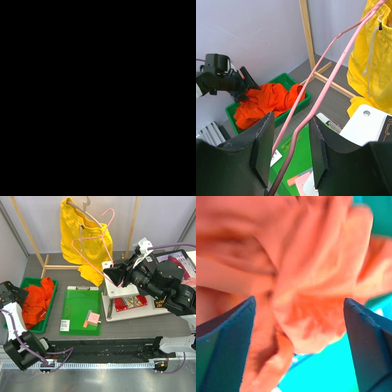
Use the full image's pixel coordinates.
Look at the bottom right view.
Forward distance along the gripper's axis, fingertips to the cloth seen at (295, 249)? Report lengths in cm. About 5.6 centimetres
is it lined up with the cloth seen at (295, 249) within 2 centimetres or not Yes
